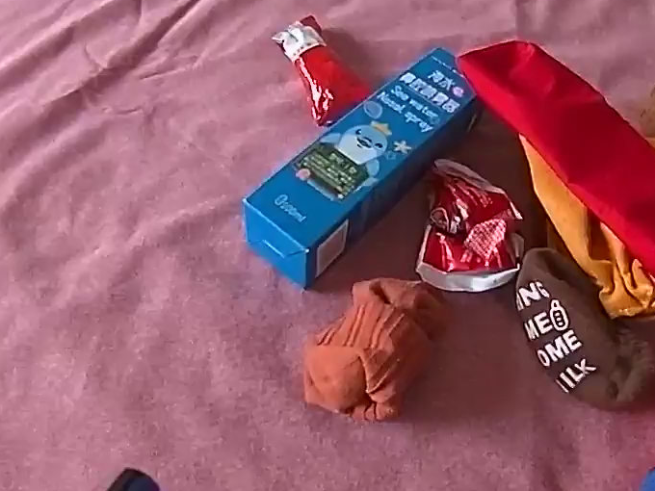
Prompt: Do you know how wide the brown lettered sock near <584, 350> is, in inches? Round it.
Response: 2 in

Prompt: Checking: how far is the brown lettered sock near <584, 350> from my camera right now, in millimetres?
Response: 297 mm

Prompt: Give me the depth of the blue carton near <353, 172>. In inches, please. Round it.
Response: 12 in

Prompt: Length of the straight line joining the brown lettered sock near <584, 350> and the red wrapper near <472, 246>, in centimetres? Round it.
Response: 8 cm

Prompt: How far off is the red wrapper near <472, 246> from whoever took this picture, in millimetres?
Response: 319 mm

